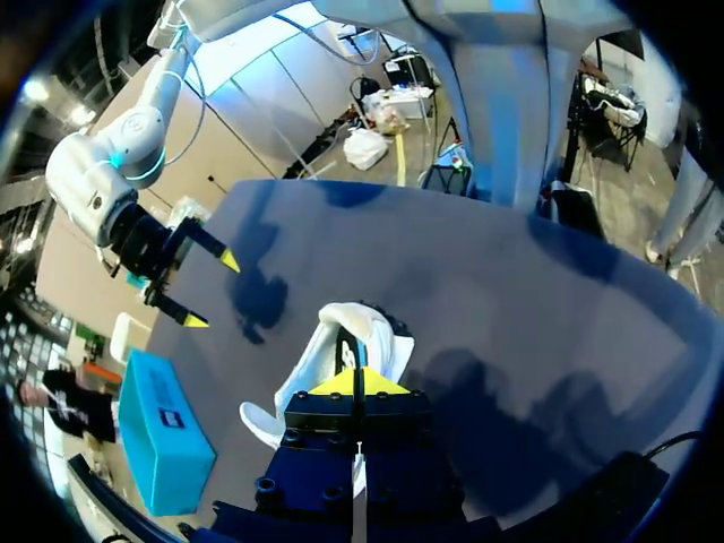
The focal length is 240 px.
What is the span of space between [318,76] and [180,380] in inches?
104.79

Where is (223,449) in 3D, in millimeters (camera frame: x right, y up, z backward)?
(-269, -340, -321)

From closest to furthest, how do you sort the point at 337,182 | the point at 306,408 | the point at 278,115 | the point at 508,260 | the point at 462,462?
the point at 306,408, the point at 462,462, the point at 508,260, the point at 337,182, the point at 278,115

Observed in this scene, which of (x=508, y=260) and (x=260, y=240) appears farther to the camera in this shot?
(x=260, y=240)

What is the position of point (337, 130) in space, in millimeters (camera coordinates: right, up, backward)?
(-244, 1597, -2252)

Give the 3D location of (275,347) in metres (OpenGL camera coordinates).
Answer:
(-0.143, -0.119, -0.374)

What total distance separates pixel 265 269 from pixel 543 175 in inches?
31.04

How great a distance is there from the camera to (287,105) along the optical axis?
1.755 metres

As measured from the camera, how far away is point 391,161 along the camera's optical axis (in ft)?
5.468

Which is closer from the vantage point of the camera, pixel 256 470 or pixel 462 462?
pixel 462 462

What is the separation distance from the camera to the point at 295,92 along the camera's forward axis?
172.9cm

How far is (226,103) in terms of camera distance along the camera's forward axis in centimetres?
132.8

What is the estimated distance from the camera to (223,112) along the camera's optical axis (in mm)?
1355

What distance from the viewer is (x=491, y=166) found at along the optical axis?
0.548 m

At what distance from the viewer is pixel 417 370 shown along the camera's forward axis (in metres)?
0.269

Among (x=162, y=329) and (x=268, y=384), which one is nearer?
(x=268, y=384)

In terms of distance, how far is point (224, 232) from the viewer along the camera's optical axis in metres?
0.654

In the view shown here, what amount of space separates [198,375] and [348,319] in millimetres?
474

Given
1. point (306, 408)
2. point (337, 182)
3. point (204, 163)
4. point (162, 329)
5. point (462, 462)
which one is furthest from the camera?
point (204, 163)

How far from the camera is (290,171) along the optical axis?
2.106m

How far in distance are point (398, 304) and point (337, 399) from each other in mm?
246

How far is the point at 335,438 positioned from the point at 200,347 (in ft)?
1.855

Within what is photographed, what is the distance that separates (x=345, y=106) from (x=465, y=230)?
2.666 metres
